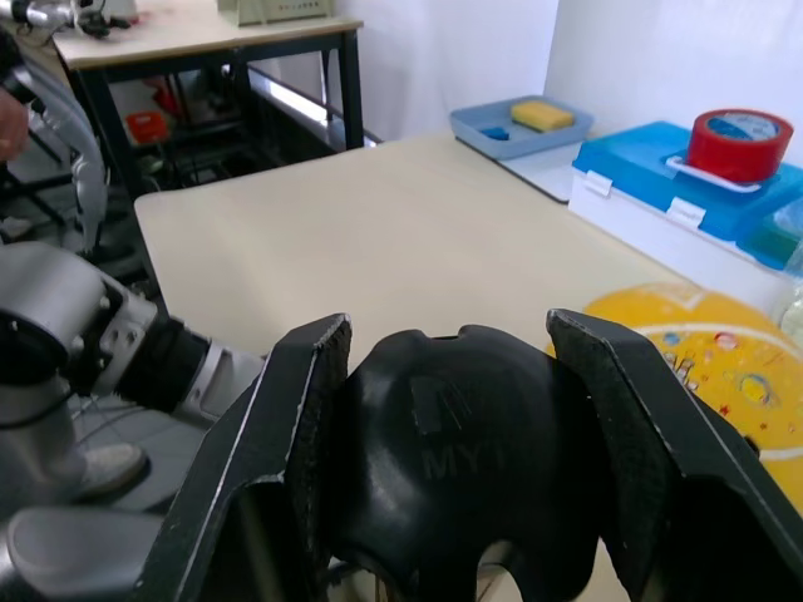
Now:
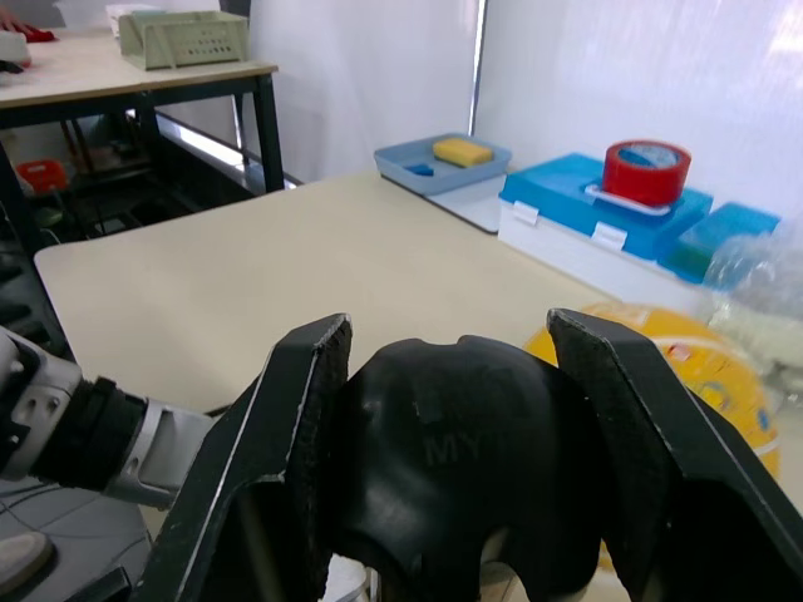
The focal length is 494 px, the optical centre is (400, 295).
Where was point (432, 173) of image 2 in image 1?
[507, 137]
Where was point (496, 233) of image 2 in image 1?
[566, 203]
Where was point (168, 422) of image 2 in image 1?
[227, 361]
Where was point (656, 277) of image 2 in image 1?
[734, 259]
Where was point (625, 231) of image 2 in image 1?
[704, 208]
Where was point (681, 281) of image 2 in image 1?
[761, 265]
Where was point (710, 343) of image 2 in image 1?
[761, 332]
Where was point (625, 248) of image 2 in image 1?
[702, 227]
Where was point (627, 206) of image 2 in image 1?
[711, 181]
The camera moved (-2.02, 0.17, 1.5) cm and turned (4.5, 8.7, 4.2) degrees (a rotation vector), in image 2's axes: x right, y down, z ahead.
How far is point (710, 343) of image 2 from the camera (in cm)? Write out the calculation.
In image 1: (761, 332)
Lens distortion: small
Corrected for the turn = (761, 332) rotated by (-4.5, -8.7, -4.2) degrees = (661, 344)
Disparity in x = 661 − 710 = -49 px
Pixels from centre = 661 − 400 = 261 px
Depth = (focal length × move right − pixels from centre × move ahead) / disparity = (494 × (-2.02) − 261 × 1.5) / (-49) = (-997.88 − 391.5) / (-49) = -1389.38 / (-49) = 28.4 cm
